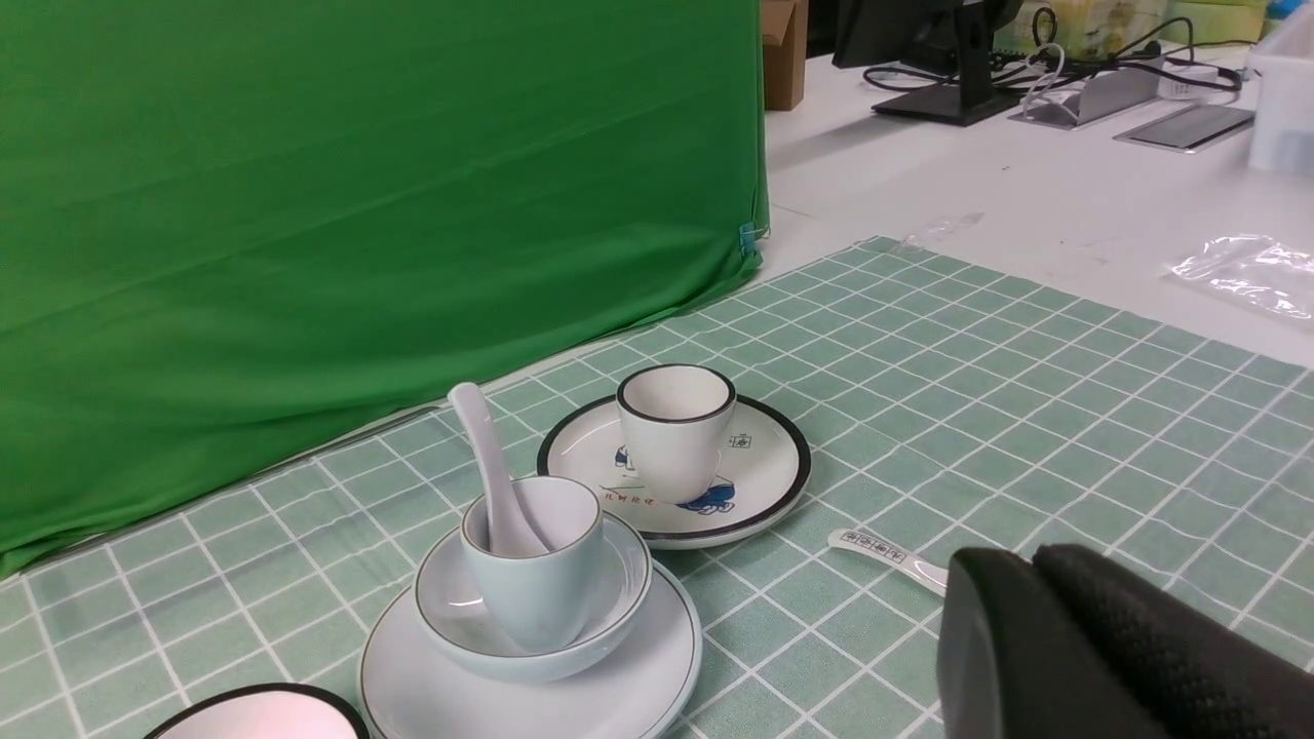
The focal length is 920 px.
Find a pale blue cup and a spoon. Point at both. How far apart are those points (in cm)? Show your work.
Pale blue cup: pixel (536, 588), depth: about 46.0 cm
Spoon: pixel (513, 540), depth: about 49.8 cm
Gap in the image plane: about 2.4 cm
Depth gap = 49.8 - 46.0 = 3.8 cm
Distance = sqrt(gap in the image plane^2 + depth gap^2) = sqrt(2.4^2 + 3.8^2) = 4.5 cm
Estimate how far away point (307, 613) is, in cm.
55.0
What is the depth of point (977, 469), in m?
0.658
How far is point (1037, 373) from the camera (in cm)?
77.7
